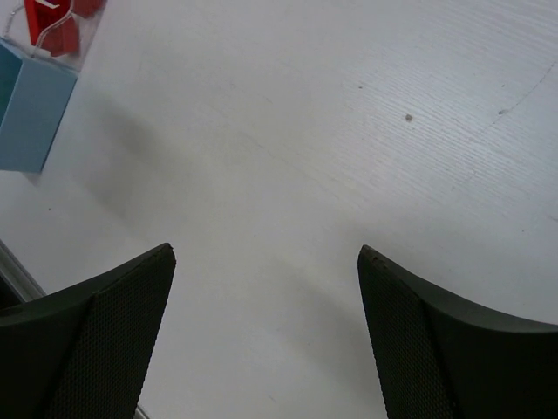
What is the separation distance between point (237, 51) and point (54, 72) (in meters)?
0.277

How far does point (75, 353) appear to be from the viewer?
8.0cm

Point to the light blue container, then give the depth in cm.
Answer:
(30, 113), 47.4 cm

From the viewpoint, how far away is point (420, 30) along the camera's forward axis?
30.7cm

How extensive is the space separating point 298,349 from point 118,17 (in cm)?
48.8

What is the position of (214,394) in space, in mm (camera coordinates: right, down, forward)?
(-78, 217, 410)

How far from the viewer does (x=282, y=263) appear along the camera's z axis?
0.369 m

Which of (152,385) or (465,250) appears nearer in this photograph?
(465,250)

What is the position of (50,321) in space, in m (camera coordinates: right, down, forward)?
(-0.048, 0.023, 0.071)

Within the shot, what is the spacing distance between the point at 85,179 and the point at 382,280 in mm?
503

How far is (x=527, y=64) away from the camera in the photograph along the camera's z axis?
275 millimetres

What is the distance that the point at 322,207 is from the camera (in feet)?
1.146

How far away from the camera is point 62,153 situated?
51.6 centimetres

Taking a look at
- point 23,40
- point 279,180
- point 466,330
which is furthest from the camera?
point 23,40

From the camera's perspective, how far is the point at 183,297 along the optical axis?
16.78 inches

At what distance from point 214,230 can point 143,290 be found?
0.287 meters

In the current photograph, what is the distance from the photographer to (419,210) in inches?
12.26

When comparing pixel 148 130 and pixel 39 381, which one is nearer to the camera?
pixel 39 381
